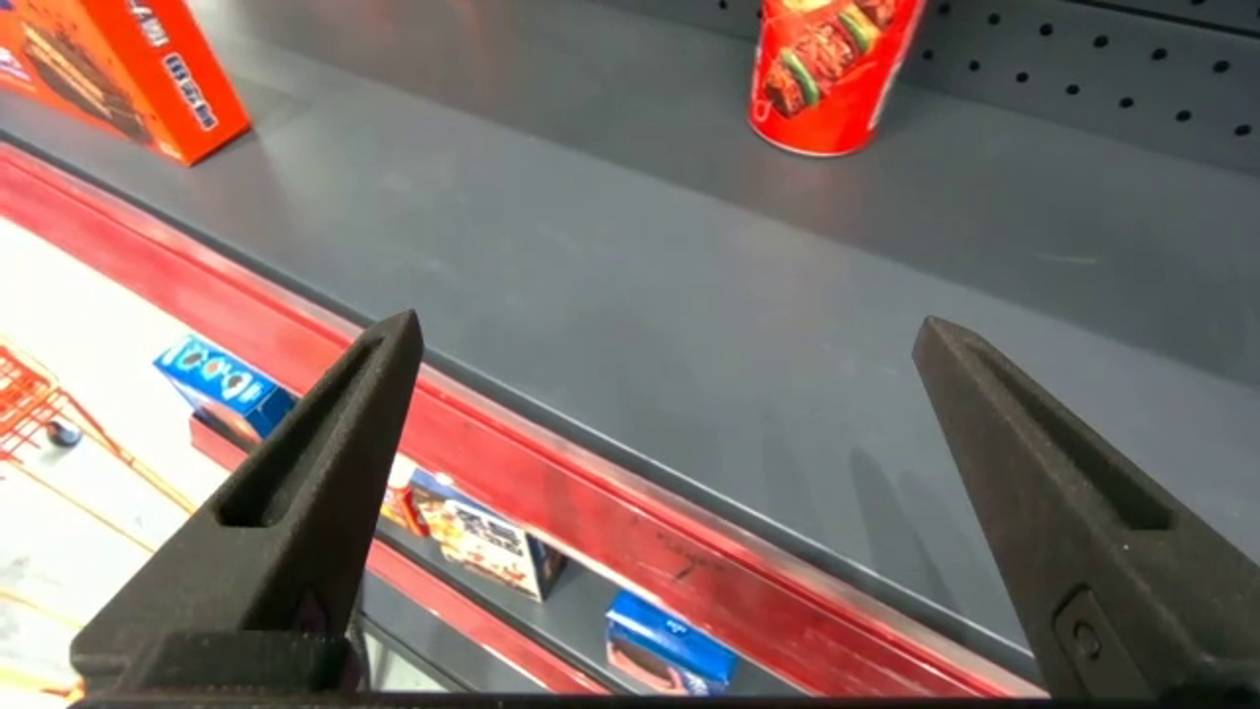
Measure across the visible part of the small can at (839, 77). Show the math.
Actual span ≈ 6.6 cm
Edge pixels: (755, 77), (894, 77)
Span in the image = 894 - 755 = 139 px
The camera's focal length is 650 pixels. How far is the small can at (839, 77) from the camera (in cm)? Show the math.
Distance from the camera = focal length · actual span / span in the image = 650 · 6.6 / 139 = 30.9 cm
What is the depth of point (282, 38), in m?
0.394
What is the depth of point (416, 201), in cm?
30.3
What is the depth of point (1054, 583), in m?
0.083
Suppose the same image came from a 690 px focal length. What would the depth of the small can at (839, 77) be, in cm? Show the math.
Distance from the camera = focal length · actual span / span in the image = 690 · 6.6 / 139 = 32.8 cm
